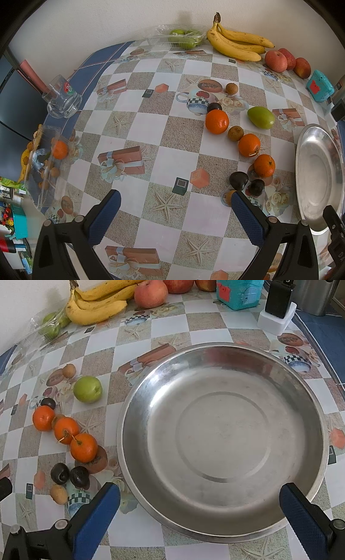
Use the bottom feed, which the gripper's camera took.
the steel bowl at [138, 391] range from camera (inches) = 8.7
straight-line distance the steel bowl at [138, 391] to the spot at pixel [181, 523] (inches) = 6.0
depth at the spot at pixel [181, 523] (inches) = 5.9
direct distance the bananas at [95, 304]–the green fruit at [87, 389] (inches) = 10.9
the spot at pixel [206, 471] → the spot at pixel [59, 382] length (inches) = 12.0
the bananas at [95, 304] camera range (inches) = 14.5
depth to the spot at pixel [259, 518] (inches) = 6.0
camera-to-green fruit at [87, 389] distance (inches) = 9.4
